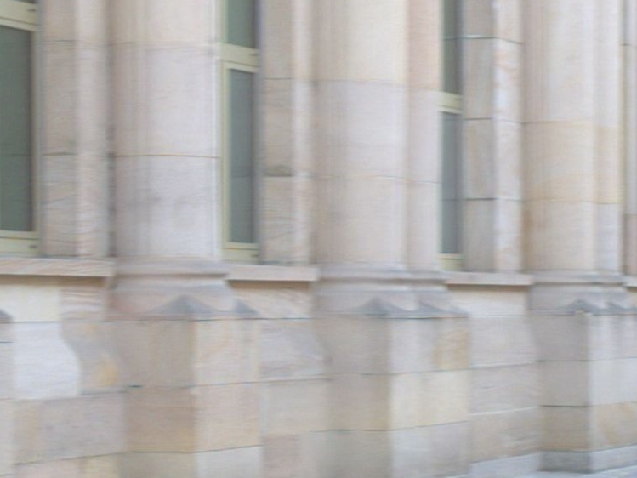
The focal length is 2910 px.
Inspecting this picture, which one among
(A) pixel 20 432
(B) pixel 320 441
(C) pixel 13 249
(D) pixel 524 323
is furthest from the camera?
(D) pixel 524 323

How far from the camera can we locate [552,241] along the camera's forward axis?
74.8ft

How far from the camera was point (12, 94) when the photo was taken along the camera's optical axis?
15.1m

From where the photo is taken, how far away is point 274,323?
16.1m

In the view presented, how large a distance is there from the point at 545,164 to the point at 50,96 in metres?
7.79

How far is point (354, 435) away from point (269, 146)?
6.20 feet

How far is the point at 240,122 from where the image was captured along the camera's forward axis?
58.4 ft

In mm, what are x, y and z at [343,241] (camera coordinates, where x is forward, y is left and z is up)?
(18578, -159, -20)

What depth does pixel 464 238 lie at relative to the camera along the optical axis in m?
19.4

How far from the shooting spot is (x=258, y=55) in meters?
18.1

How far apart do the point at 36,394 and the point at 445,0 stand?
605 centimetres

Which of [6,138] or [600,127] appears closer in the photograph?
[6,138]

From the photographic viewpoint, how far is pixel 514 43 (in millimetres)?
22315

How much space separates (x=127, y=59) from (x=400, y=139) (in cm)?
308

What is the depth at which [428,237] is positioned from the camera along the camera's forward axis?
18.9m

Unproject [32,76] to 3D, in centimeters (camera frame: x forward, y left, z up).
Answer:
(1574, 154, 86)

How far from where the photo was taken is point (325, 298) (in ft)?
60.1

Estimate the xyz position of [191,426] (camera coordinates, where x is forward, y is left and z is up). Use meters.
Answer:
(15.56, 0.68, -0.99)

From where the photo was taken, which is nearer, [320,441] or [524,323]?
[320,441]

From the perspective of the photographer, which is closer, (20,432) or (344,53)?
(20,432)

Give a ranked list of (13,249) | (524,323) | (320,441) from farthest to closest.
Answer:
(524,323) → (320,441) → (13,249)

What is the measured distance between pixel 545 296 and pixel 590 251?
519mm

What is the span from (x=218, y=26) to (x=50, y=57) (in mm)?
920
